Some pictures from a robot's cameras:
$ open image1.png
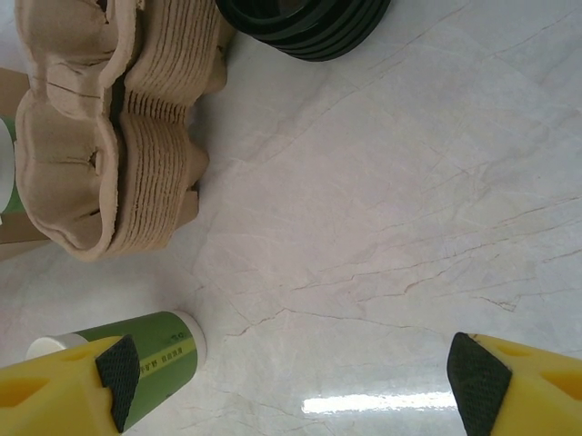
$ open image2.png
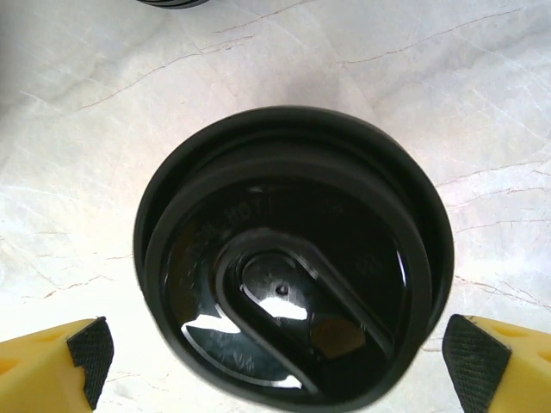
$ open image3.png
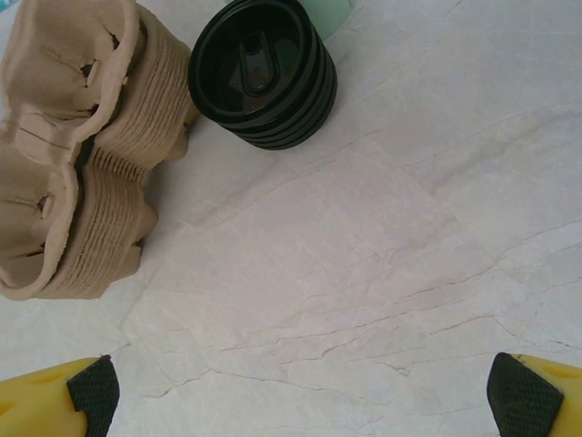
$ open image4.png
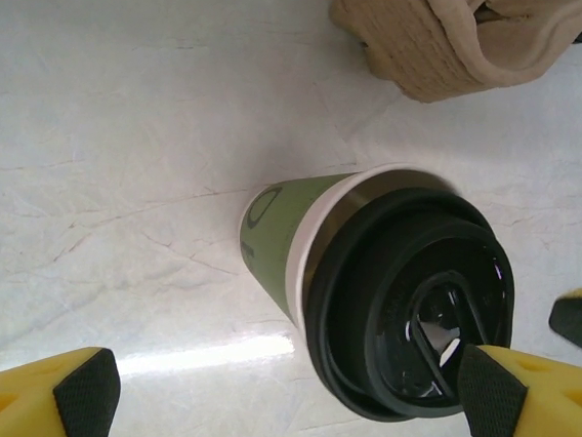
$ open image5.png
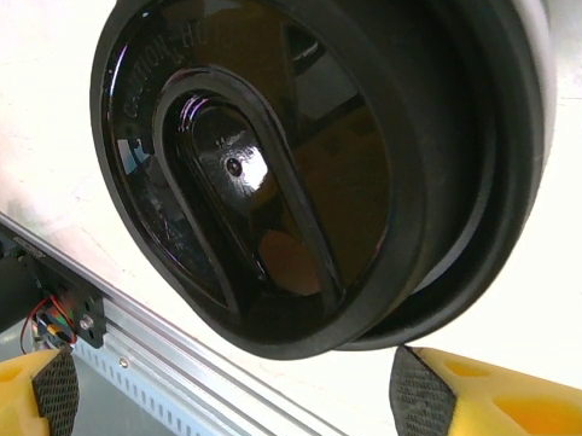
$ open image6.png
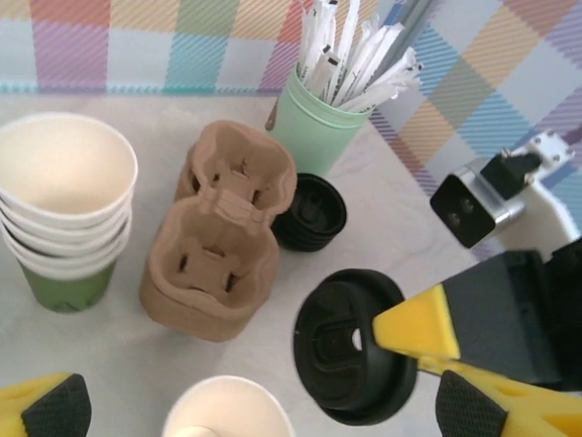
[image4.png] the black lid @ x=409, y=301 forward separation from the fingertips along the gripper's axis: 0.037 meters.
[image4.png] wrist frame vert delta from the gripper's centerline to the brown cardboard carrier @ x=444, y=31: Up 0.068 meters.
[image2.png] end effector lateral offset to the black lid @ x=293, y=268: Right 0.004 meters.
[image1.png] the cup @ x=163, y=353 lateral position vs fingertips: Left 0.095 meters.
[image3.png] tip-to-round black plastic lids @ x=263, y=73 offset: Left 0.024 meters, then up 0.057 meters, then forward 0.204 meters.
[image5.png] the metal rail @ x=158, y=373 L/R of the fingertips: Left.
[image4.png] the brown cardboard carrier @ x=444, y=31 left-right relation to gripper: Right.
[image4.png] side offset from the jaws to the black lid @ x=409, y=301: Right 0.040 meters.
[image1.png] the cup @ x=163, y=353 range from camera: 0.269 meters.
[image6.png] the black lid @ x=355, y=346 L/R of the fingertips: Right.
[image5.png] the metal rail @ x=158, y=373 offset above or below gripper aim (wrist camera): Down 0.242 meters.
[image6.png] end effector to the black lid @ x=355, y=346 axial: 0.101 meters.
